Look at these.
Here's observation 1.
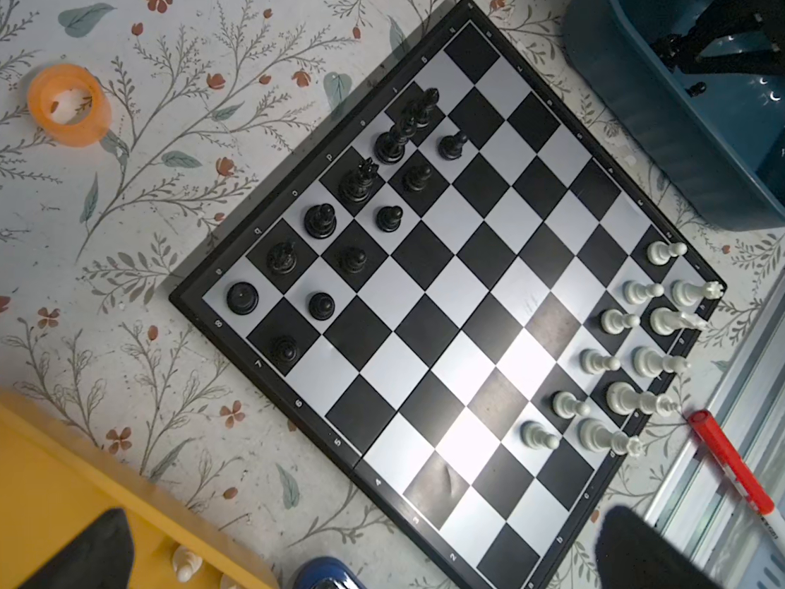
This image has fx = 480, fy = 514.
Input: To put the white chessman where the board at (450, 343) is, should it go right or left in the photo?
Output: left
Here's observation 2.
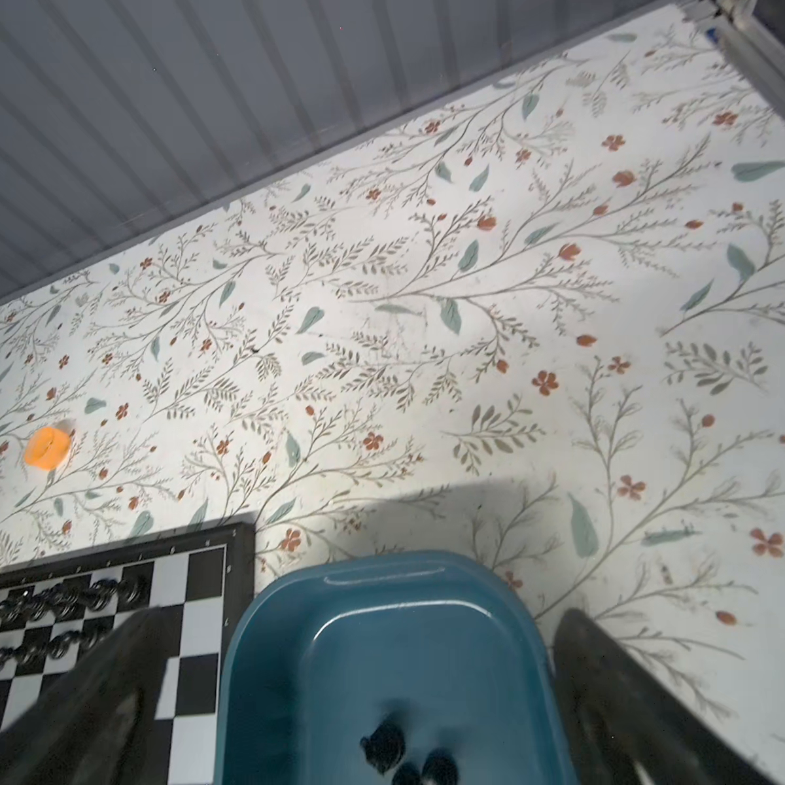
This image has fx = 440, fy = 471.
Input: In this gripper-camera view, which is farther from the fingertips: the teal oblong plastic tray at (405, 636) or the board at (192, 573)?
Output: board
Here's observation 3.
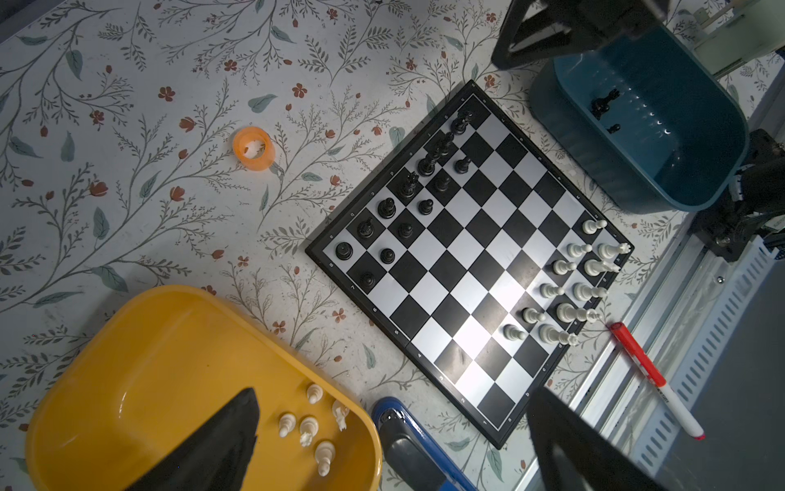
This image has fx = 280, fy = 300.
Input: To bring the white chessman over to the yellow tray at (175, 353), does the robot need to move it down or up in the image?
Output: down
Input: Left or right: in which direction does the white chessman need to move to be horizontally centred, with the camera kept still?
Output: left
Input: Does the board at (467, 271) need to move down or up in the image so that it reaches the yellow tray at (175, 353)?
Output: down
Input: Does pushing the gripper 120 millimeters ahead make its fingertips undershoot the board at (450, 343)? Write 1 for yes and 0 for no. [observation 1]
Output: 1
